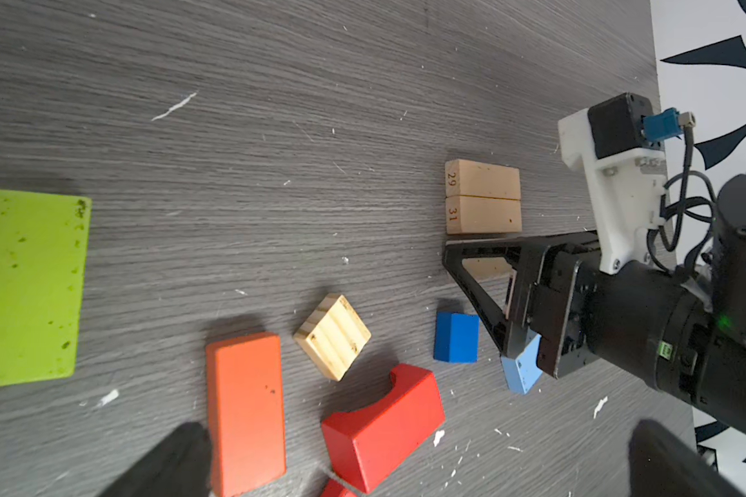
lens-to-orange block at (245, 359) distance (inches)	7.6
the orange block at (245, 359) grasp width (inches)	1.2
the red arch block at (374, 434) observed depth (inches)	8.6
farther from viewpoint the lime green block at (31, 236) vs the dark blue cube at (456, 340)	dark blue cube
